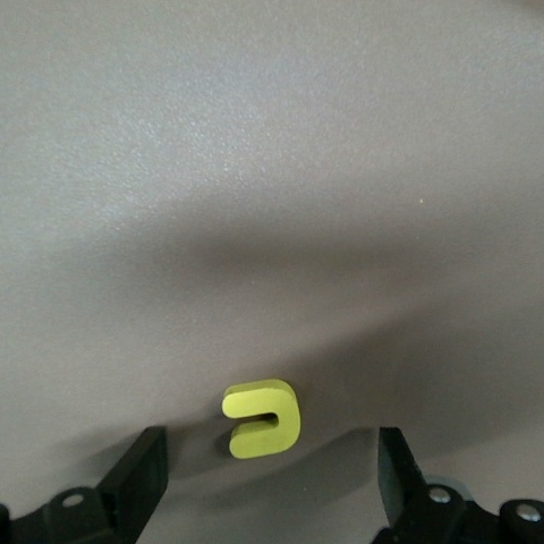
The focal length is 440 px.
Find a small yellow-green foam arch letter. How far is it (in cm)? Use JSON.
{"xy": [263, 418], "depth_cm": 15.0}
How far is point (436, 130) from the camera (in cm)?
13.9
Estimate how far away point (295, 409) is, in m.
0.14
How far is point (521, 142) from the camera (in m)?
0.14
